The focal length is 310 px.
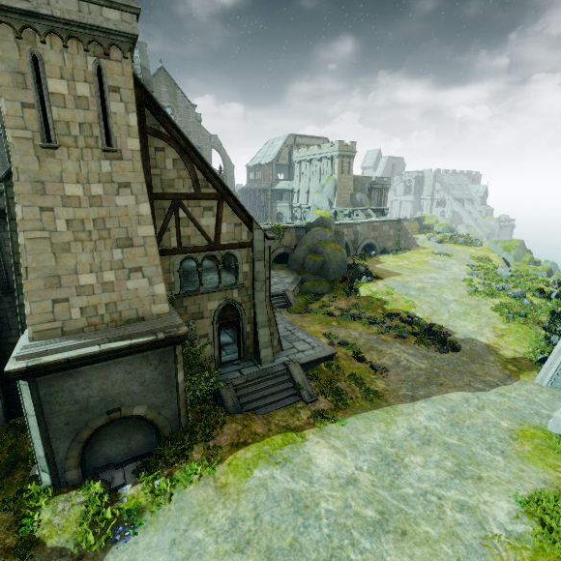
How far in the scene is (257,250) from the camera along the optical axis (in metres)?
15.8

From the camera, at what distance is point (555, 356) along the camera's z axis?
17800 millimetres

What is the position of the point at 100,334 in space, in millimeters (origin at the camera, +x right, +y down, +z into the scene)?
(-6176, 1810, 10569)

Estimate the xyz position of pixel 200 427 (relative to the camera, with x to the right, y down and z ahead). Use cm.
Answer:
(-334, 607, 1308)

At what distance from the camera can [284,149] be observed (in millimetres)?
65339

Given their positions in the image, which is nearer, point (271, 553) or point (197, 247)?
point (271, 553)

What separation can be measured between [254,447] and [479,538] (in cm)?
760

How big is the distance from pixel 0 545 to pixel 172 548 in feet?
16.5

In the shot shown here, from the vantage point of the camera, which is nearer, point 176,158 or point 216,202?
point 176,158

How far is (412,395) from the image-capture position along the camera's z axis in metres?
16.5

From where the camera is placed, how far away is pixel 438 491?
11.1m

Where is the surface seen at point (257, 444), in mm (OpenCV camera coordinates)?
(-931, 6571, 12707)

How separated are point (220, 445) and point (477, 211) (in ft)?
293

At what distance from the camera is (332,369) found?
1756cm

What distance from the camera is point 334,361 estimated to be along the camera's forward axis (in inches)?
730

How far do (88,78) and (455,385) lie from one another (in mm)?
20975

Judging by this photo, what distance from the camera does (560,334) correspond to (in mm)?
22759

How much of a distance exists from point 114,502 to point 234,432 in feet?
15.2

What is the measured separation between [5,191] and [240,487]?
1261cm

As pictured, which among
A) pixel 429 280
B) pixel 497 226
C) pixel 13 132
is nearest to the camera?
pixel 13 132

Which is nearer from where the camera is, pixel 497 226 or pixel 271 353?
pixel 271 353

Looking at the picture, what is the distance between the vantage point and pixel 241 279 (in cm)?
1594

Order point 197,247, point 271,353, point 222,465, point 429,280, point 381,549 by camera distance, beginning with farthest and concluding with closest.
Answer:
point 429,280 > point 271,353 > point 197,247 > point 222,465 > point 381,549
